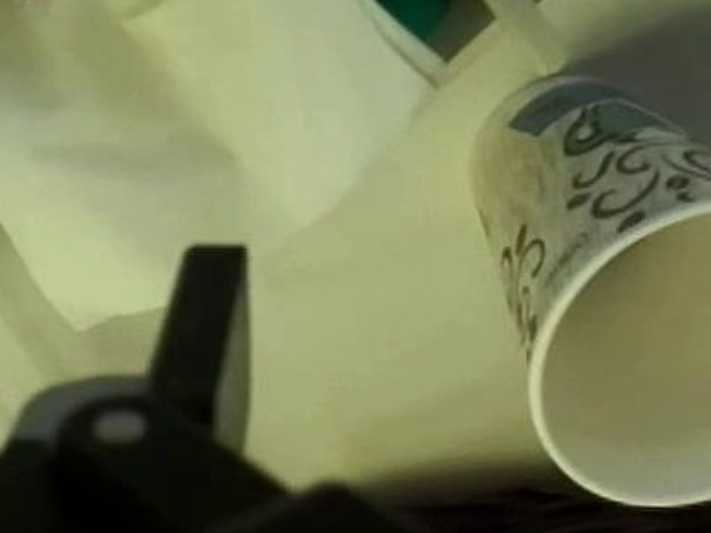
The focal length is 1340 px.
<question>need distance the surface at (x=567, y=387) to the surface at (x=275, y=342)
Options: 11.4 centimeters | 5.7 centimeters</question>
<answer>11.4 centimeters</answer>
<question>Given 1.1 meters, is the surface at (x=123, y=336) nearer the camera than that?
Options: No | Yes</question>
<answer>Yes</answer>
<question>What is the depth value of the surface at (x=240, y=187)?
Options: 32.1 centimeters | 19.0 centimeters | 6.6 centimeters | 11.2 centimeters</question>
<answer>32.1 centimeters</answer>
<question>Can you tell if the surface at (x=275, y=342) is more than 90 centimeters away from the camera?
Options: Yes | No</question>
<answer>No</answer>
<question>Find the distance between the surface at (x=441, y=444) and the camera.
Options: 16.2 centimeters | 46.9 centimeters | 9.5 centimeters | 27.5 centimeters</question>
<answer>46.9 centimeters</answer>
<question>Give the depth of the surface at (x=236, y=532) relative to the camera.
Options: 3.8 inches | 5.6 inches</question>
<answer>3.8 inches</answer>
